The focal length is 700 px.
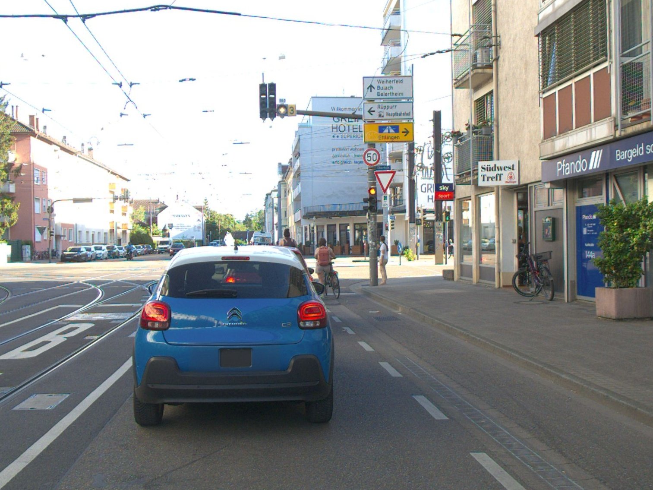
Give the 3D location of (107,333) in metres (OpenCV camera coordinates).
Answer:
(-3.75, 1.45, 11.86)

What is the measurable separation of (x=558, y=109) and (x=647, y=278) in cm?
373

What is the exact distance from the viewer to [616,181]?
13285mm

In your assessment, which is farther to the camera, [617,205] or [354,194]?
[354,194]

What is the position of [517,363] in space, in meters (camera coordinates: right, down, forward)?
(2.40, 1.42, 8.82)

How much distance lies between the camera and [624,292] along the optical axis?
11484mm

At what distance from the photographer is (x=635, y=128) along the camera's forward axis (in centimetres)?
1135

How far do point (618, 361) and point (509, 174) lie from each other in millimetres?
10215

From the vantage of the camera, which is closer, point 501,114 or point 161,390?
point 161,390

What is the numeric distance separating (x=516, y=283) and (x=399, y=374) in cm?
870

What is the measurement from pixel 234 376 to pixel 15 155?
6958 centimetres

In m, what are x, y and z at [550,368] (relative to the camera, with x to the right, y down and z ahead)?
(2.55, 1.35, 8.02)

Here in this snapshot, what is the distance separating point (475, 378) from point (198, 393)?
3771mm

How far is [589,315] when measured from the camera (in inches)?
485

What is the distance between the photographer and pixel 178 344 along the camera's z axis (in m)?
5.48

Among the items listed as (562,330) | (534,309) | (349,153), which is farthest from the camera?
(349,153)

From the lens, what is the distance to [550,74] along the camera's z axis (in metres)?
14.5

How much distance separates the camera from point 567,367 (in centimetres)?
790

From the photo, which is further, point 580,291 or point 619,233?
point 580,291

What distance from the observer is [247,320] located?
5.53 m

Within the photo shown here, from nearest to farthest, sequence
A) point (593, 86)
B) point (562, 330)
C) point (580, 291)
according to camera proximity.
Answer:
point (562, 330), point (593, 86), point (580, 291)

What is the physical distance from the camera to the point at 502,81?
18.9m

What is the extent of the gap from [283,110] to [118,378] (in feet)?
52.6
